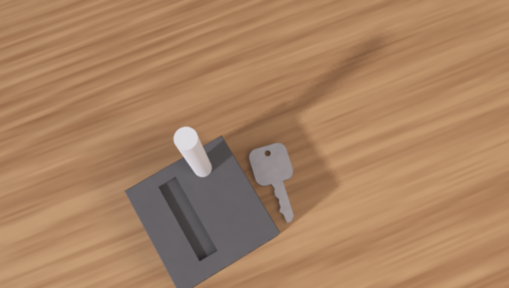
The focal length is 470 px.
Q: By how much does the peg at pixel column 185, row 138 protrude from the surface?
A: About 0.07 meters.
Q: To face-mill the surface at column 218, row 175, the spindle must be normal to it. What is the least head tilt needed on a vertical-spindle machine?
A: About 0 deg.
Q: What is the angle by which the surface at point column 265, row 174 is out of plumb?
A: About 90 deg.
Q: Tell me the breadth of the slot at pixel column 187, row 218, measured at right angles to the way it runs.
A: About 0.01 meters.
